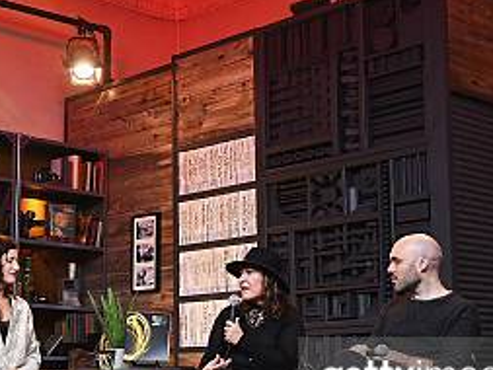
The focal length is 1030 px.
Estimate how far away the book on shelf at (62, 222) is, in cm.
800.0
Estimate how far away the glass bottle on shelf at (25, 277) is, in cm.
770.9
